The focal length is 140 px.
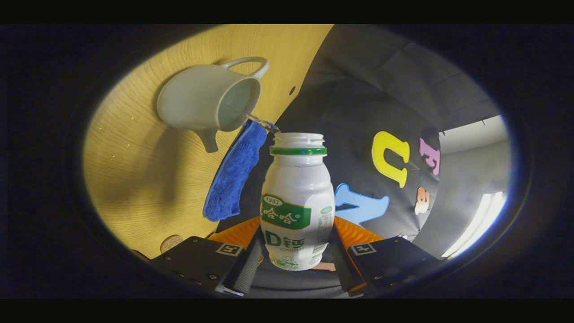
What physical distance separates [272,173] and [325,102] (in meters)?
0.61

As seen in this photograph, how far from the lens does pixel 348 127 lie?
20.79 inches

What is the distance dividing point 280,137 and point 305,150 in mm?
21

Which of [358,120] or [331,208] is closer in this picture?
[331,208]

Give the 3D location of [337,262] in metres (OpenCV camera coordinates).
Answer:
(0.040, 0.082, 0.078)

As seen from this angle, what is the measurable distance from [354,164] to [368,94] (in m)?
0.45

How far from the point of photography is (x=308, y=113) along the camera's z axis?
54.2cm

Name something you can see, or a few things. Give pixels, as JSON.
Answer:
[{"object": "wooden table", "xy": [134, 180]}, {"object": "white water bottle", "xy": [298, 201]}, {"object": "round coaster", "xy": [171, 243]}, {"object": "open white teapot", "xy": [206, 108]}, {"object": "blue cloth", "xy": [233, 180]}]

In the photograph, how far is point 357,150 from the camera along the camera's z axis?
0.54 metres

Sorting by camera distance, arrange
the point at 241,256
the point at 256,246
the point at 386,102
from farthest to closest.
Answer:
the point at 386,102, the point at 256,246, the point at 241,256

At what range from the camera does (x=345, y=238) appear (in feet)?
0.29

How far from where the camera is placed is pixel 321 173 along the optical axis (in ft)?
0.30

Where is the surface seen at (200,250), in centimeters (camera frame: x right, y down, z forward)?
(-5.6, 5.7, 5.6)

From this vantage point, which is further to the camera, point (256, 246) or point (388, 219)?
point (388, 219)

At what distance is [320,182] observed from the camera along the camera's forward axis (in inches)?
3.57

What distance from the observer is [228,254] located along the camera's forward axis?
6.1 centimetres

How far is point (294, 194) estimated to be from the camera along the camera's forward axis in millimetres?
86

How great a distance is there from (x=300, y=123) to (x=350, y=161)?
283 mm
